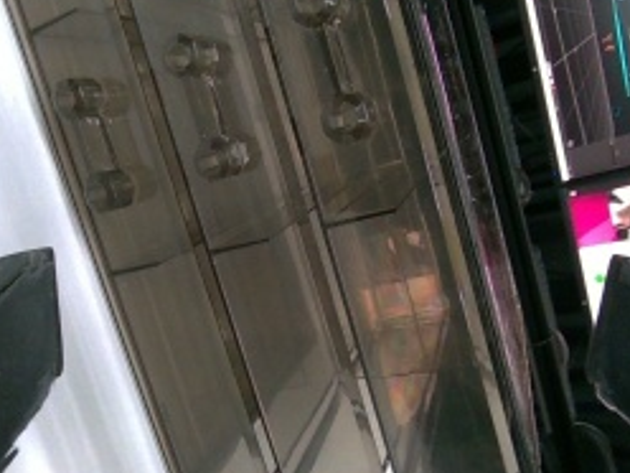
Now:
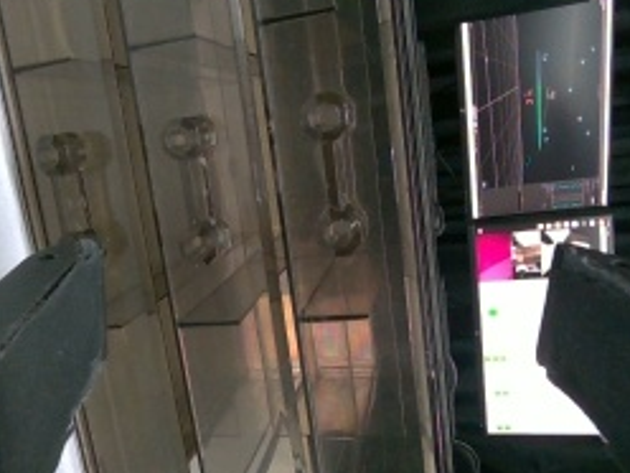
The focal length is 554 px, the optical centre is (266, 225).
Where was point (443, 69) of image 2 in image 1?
[509, 33]
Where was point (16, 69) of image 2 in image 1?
[33, 31]
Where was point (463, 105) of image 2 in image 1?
[535, 63]
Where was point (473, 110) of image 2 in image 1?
[547, 67]
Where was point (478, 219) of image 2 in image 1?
[569, 181]
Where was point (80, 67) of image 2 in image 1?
[86, 14]
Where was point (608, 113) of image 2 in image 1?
out of view
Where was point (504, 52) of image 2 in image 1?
out of view
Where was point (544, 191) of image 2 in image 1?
out of view
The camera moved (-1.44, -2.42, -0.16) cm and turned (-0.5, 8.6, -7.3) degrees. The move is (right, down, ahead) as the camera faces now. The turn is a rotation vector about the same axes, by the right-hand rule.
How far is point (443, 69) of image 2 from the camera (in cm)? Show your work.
Match in image 1: (509, 33)
Lens distortion: small
Without the rotation = (509, 33) rotated by (0.5, -8.6, 7.3) degrees = (437, 64)
Disparity in x = 437 - 443 = -6 px, too small to triangulate
Estimated depth ≈ 145.3 cm
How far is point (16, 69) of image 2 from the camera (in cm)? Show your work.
Match in image 1: (33, 31)
Lens distortion: small
Without the rotation = (33, 31) rotated by (0.5, -8.6, 7.3) degrees = (-43, -25)
Disparity in y = -25 - 69 = -94 px
Pixels from centre = -25 - 225 = -250 px
Depth = (focal length × move down - pixels from centre × move ahead) / disparity = (554 × (-2.42) - (-250) × (-0.16)) / (-94) = (-1340.68 - 40) / (-94) = -1380.68 / (-94) = 14.7 cm
